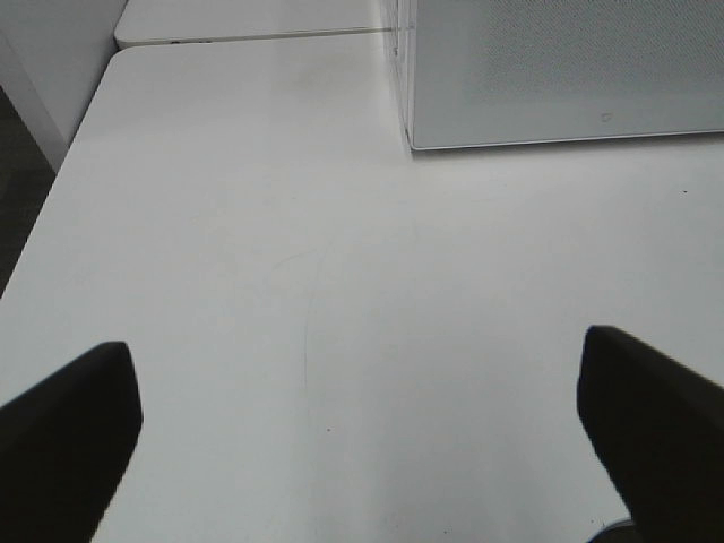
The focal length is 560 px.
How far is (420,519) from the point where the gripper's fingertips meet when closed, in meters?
0.26

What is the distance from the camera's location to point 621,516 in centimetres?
33.2

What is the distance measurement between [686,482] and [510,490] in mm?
283

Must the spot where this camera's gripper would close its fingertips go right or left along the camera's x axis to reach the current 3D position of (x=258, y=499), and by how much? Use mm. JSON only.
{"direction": "left", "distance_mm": 63}

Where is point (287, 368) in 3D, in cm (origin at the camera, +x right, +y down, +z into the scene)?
(-5.2, 8.8, 40.6)

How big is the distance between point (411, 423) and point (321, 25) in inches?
20.82

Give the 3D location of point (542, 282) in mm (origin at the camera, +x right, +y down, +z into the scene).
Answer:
(144, 28, 442)

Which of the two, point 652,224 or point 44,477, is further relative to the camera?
point 652,224

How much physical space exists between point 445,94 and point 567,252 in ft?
0.55

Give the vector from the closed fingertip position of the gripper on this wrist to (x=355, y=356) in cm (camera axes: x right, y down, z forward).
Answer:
(-0.3, 4.9, 28.8)

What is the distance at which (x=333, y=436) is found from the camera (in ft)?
1.22

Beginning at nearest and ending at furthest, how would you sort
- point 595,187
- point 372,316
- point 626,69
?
1. point 372,316
2. point 626,69
3. point 595,187

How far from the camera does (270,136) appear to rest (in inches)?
22.70

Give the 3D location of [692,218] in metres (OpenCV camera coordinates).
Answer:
(0.280, -0.023, 0.474)

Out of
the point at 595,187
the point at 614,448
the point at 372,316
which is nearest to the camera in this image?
the point at 614,448

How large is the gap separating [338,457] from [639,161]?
0.38m

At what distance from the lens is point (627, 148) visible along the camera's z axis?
0.53 meters

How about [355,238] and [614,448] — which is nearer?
[614,448]

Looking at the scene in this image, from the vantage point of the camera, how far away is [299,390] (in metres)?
0.39

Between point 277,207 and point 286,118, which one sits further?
point 286,118

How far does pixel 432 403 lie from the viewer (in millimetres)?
383

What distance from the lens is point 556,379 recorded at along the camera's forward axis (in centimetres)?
38.9

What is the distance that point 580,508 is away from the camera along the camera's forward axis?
1.101ft

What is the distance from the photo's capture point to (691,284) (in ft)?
1.42

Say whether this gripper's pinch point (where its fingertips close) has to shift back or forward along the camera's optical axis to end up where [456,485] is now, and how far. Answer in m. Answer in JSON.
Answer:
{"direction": "forward", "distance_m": 0.227}

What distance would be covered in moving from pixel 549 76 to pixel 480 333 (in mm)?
225

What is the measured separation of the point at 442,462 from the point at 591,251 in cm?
21.5
